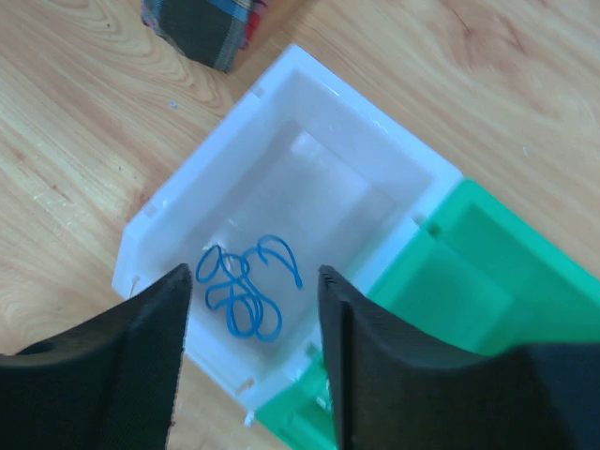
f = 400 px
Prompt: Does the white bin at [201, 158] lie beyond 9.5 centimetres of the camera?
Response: yes

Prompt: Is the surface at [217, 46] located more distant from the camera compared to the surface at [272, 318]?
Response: no

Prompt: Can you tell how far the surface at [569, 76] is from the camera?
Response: That's 32 centimetres.

